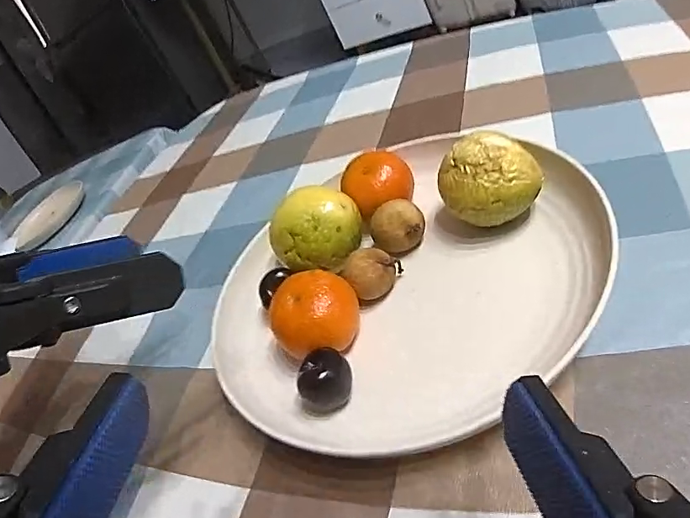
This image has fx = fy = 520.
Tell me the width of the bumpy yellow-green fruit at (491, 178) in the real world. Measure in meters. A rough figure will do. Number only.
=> 0.05
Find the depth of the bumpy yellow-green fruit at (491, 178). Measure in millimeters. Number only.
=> 264
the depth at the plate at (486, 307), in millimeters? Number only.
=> 257
